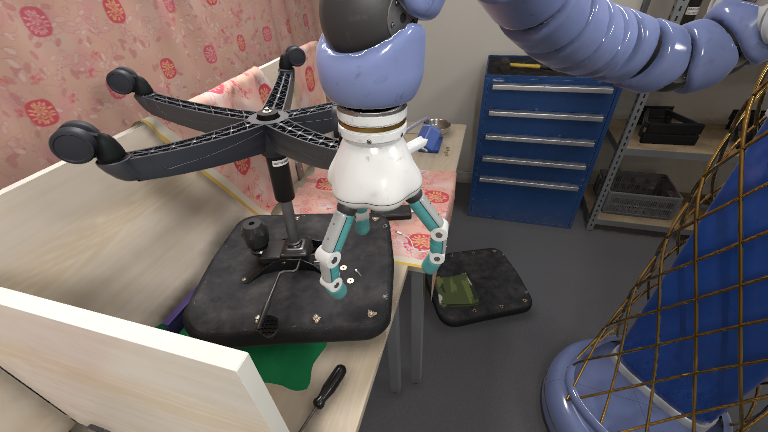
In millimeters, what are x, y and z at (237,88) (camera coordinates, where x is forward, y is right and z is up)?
(1037, -446, 388)

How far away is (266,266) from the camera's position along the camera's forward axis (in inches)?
37.70

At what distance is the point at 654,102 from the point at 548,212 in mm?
912

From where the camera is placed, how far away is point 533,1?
0.34 m

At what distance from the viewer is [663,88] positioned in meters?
0.64

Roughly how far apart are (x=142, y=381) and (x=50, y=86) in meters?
0.67

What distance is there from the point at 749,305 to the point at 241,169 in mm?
1477

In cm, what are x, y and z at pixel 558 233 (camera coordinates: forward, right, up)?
(225.0, 115.3, -11.6)

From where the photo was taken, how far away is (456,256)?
201.4 centimetres

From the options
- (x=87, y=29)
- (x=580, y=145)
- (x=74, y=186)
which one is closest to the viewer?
(x=74, y=186)

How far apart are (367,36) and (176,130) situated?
0.80 metres

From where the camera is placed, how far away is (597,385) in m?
1.27

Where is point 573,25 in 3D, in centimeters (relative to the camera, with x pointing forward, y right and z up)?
(40.3, 22.4, 22.6)

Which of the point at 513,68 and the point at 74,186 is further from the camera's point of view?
the point at 513,68

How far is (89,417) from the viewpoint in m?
0.64

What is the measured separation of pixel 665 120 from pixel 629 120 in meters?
0.47

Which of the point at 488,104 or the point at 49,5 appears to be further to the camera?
the point at 488,104

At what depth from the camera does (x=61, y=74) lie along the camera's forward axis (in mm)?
714

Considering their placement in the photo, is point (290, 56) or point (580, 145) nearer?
point (290, 56)

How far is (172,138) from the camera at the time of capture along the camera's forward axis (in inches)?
32.91

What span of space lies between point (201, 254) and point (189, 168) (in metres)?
0.48

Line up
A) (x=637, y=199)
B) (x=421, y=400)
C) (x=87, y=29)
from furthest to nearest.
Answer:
(x=637, y=199) → (x=421, y=400) → (x=87, y=29)

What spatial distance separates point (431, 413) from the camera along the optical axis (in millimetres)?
1407
